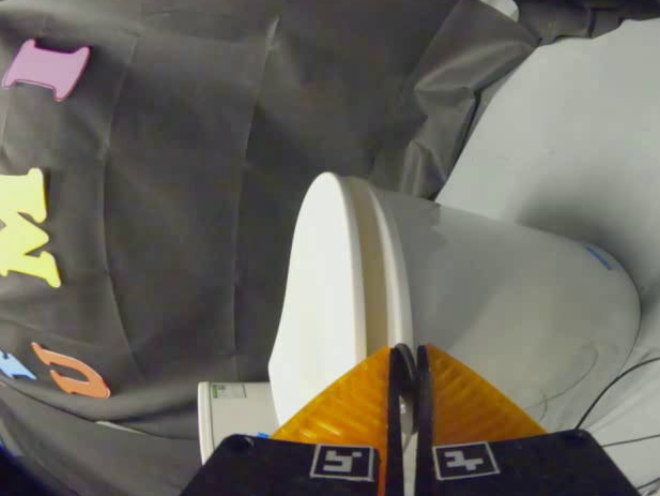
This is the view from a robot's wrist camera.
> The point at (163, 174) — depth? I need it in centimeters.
roughly 85 cm
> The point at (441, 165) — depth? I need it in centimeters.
roughly 95 cm
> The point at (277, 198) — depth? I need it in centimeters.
roughly 99 cm
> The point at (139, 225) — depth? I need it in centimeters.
roughly 88 cm
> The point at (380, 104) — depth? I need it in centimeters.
roughly 87 cm
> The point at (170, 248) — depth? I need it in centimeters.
roughly 94 cm
